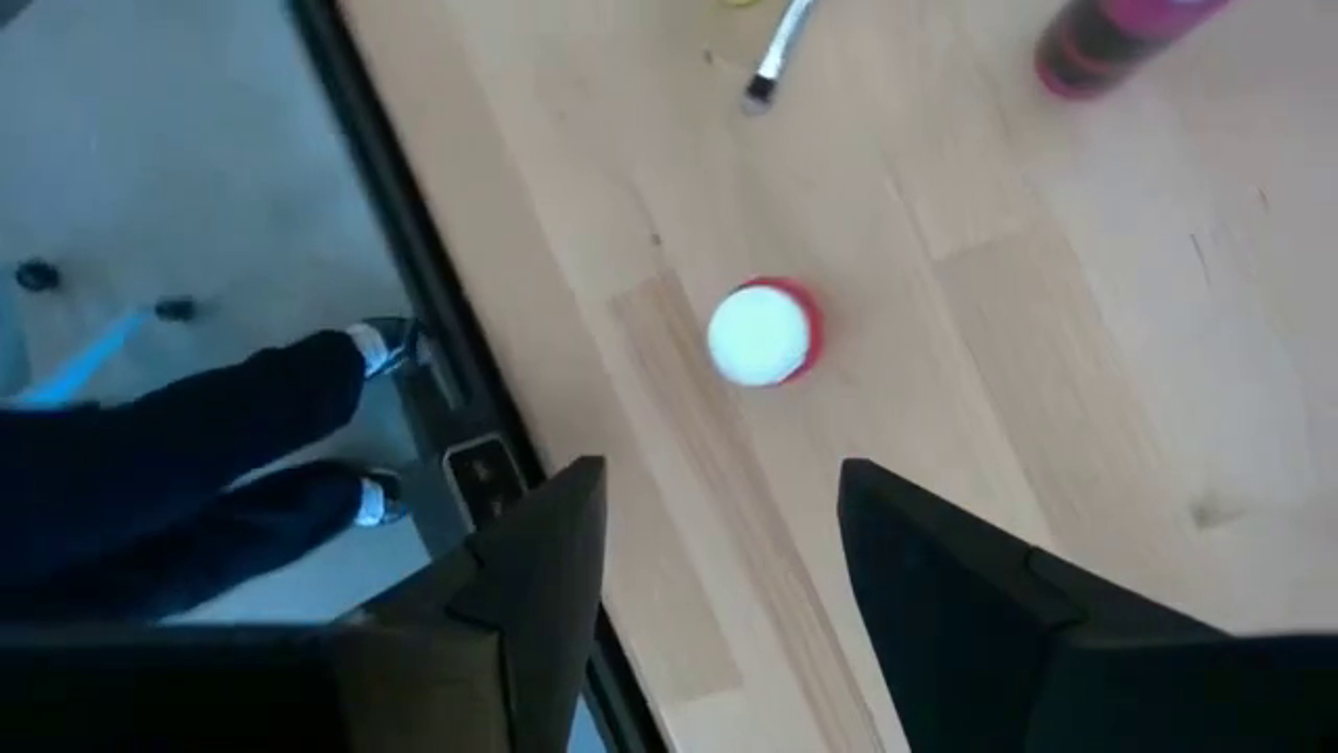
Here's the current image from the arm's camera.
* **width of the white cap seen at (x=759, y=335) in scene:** 2.7 centimeters.
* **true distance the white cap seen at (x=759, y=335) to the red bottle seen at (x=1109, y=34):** 13.5 centimeters.
